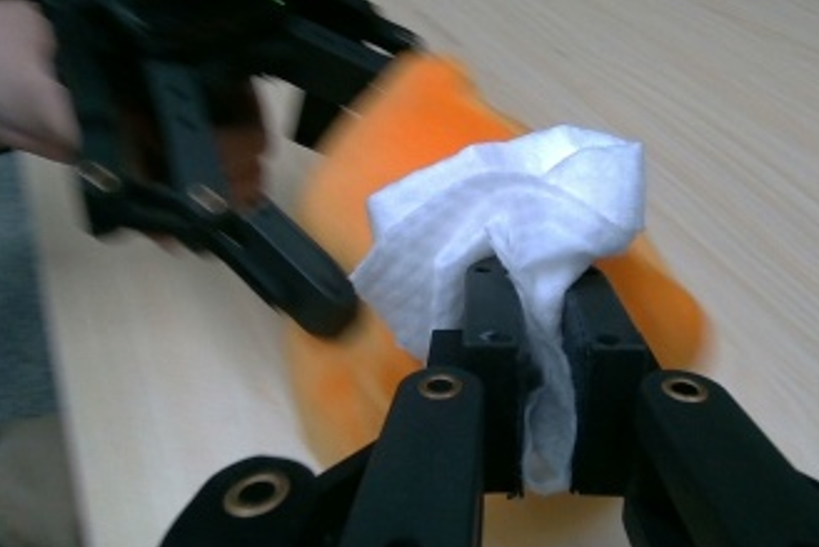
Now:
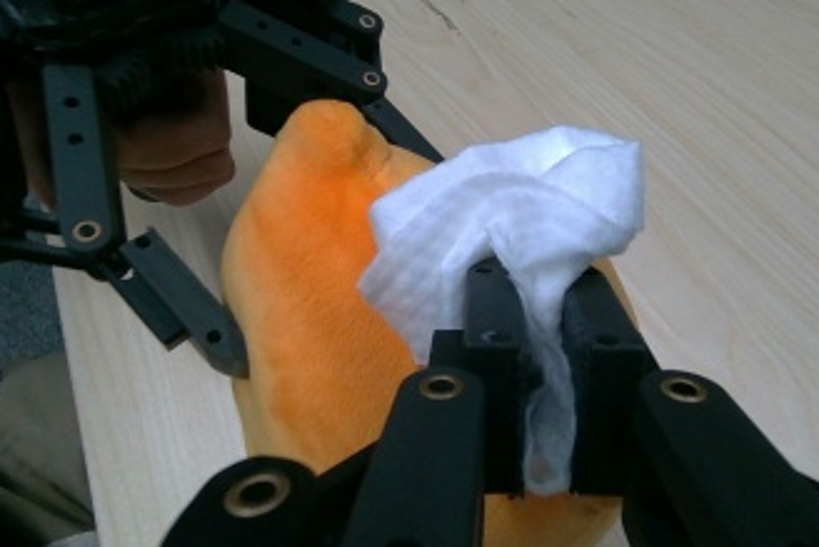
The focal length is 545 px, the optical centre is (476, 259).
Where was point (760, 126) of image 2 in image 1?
[757, 159]
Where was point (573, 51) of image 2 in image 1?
[567, 90]
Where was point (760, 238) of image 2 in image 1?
[766, 273]
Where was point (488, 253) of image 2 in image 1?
moved
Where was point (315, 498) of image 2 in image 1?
on the gripper
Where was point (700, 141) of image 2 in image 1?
[699, 176]
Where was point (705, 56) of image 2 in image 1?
[698, 91]
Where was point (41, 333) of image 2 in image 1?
[34, 382]
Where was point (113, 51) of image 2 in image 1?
moved
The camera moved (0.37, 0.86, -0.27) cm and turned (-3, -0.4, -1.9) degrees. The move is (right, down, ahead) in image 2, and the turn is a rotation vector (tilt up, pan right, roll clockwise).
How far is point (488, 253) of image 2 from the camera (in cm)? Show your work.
In image 1: it moved, so can't triangulate
Depth ~ 9.6 cm
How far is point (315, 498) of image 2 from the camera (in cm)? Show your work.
In image 1: it moves with the camera, so can't triangulate
Depth ~ 5.5 cm
